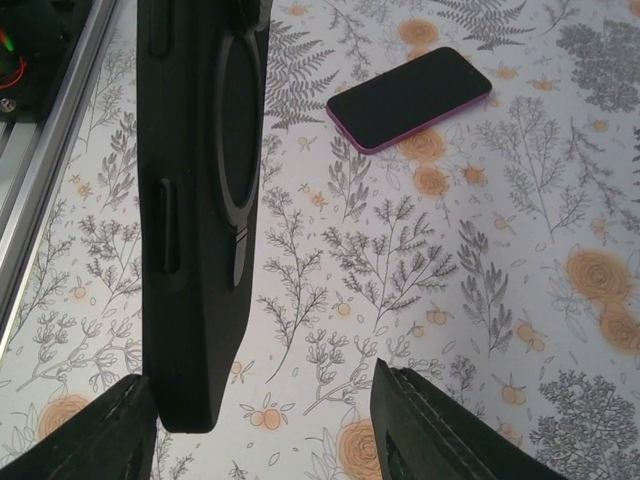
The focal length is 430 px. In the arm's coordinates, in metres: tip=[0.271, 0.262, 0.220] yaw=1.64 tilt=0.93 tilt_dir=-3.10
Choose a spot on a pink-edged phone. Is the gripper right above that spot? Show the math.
Pink-edged phone: at (389, 107)
Where the gripper would land: (265, 443)
Gap right in the picture ≈ 0.113 m
Gap up in the picture ≈ 0.280 m
Picture right, in the arm's axes = (cos(yaw), sin(yaw)) = (cos(1.64), sin(1.64)) = (-0.069, 0.998)
Picture up, in the arm's axes = (-sin(yaw), cos(yaw)) = (-0.998, -0.069)
Move = gap right × picture right + gap up × picture up = 0.113 × (-0.069, 0.998) + 0.280 × (-0.998, -0.069) = (-0.287, 0.093) m
New position = tip + move = (0.271, 0.262) + (-0.287, 0.093) = (-0.016, 0.355) m
Length of the move = √((-0.287)² + 0.093²) = 0.302 m
Lined up (within 0.02 m)? 0.302 ≥ 0.02, so no
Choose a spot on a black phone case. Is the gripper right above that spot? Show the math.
Black phone case: at (200, 42)
Where the gripper would land: (265, 443)
Gap right in the picture ≈ -0.014 m
Gap up in the picture ≈ 0.058 m
Picture right, in the arm's axes = (cos(yaw), sin(yaw)) = (cos(1.64), sin(1.64)) = (-0.069, 0.998)
Picture up, in the arm's axes = (-sin(yaw), cos(yaw)) = (-0.998, -0.069)
Move = gap right × picture right + gap up × picture up = -0.014 × (-0.069, 0.998) + 0.058 × (-0.998, -0.069) = (-0.057, -0.018) m
New position = tip + move = (0.271, 0.262) + (-0.057, -0.018) = (0.214, 0.244) m
Length of the move = √((-0.057)² + (-0.018)²) = 0.060 m
Lined up (within 0.02 m)? 0.060 ≥ 0.02, so no
